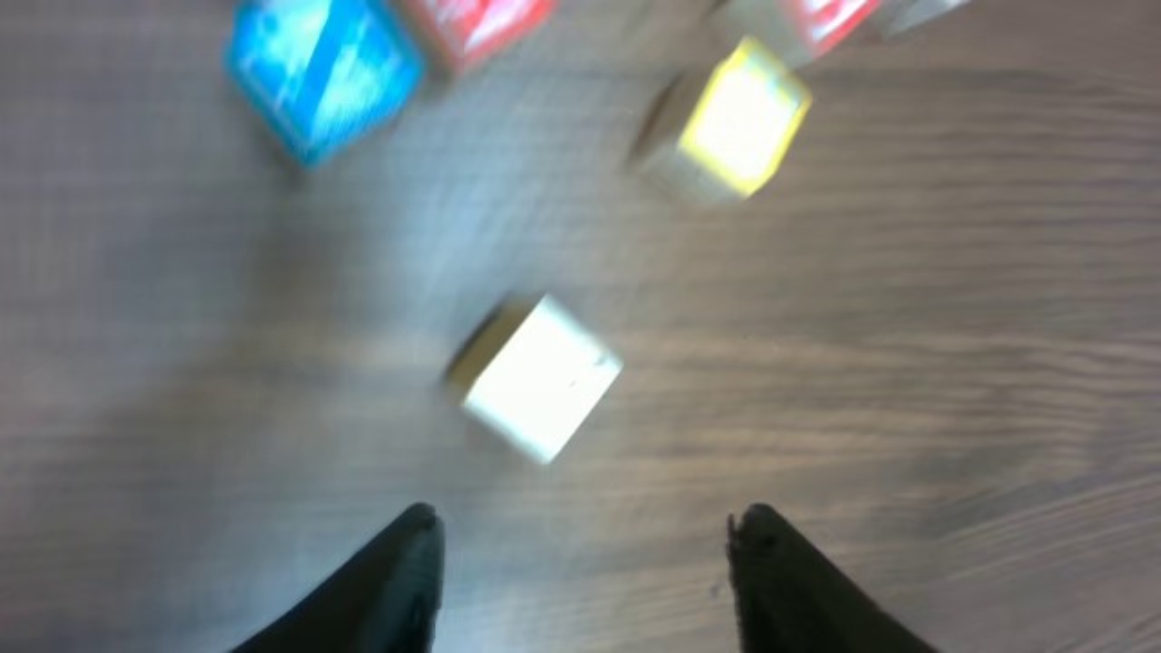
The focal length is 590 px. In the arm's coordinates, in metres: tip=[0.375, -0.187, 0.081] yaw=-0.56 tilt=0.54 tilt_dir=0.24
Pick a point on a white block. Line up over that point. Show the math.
White block: at (534, 372)
Going straight down, the gripper lands at: (464, 415)
Offset right in the picture ~ 0.012 m
Offset up in the picture ~ 0.017 m
Picture right, in the arm's axes = (cos(yaw), sin(yaw)) = (cos(-0.56), sin(-0.56)) = (0.847, -0.531)
Picture up, in the arm's axes = (-sin(yaw), cos(yaw)) = (0.531, 0.847)
Move = offset right * picture right + offset up * picture up = 0.012 * (0.847, -0.531) + 0.017 * (0.531, 0.847) = (0.019, 0.008) m
Target = tip + move = (0.375, -0.187) + (0.019, 0.008) = (0.394, -0.179) m
Distance to move = sqrt(0.019**2 + 0.008**2) = 0.021 m
Already lined up (within 0.02 m)? 0.021 >= 0.02, so no
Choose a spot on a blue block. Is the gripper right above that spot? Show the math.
Blue block: at (323, 62)
Going straight down, the gripper lands at: (464, 415)
Offset right in the picture ~ -0.038 m
Offset up in the picture ~ 0.088 m
Picture right, in the arm's axes = (cos(yaw), sin(yaw)) = (cos(-0.56), sin(-0.56)) = (0.847, -0.531)
Picture up, in the arm's axes = (-sin(yaw), cos(yaw)) = (0.531, 0.847)
Move = offset right * picture right + offset up * picture up = -0.038 * (0.847, -0.531) + 0.088 * (0.531, 0.847) = (0.015, 0.095) m
Target = tip + move = (0.375, -0.187) + (0.015, 0.095) = (0.390, -0.092) m
Distance to move = sqrt(0.015**2 + 0.095**2) = 0.096 m
Lined up (within 0.02 m)? 0.096 >= 0.02, so no
